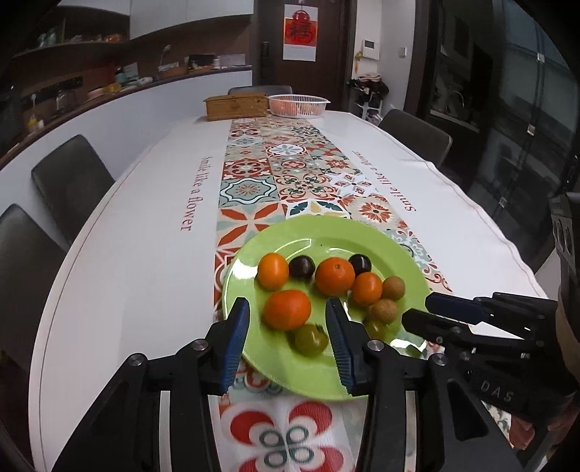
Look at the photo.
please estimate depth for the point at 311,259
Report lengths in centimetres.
That's 23.5 centimetres.
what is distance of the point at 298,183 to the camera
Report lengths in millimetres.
Approximately 397 millimetres.
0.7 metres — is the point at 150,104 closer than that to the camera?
no
